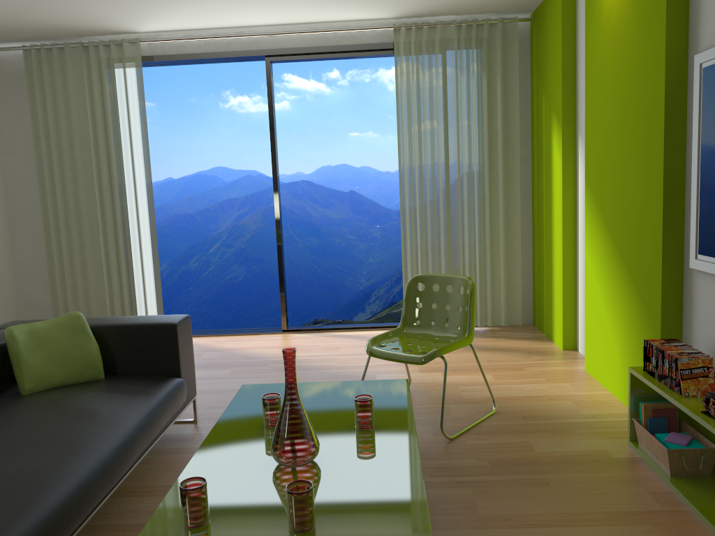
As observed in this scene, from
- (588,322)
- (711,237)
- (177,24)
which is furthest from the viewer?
(177,24)

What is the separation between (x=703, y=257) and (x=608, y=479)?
3.43 feet

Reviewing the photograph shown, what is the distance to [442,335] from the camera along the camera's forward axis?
11.5ft

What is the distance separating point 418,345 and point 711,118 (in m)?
1.73

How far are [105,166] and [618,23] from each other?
4.12 meters

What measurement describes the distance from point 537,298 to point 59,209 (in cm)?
420

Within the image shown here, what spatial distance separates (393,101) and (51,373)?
930cm

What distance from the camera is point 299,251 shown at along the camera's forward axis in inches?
461

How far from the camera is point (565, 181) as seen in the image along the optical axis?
446 cm

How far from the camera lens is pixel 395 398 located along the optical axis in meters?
2.72

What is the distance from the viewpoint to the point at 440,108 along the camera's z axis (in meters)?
5.15

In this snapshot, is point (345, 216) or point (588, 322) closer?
point (588, 322)

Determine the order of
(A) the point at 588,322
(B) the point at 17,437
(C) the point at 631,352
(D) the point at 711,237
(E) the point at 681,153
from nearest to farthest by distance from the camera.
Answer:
(B) the point at 17,437, (D) the point at 711,237, (E) the point at 681,153, (C) the point at 631,352, (A) the point at 588,322

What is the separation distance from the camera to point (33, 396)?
285 cm

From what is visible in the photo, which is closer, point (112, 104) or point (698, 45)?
point (698, 45)

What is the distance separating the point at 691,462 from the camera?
255 cm

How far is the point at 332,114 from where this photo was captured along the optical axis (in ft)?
37.4

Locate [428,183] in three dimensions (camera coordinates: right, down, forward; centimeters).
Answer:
(60, -72, 525)

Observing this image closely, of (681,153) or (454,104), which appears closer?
(681,153)

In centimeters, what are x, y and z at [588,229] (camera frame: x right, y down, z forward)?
(147, -25, 395)

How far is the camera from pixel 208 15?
4752 mm

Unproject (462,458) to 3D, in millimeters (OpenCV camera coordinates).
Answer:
(488, 888, 2878)

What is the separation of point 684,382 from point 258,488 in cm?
173
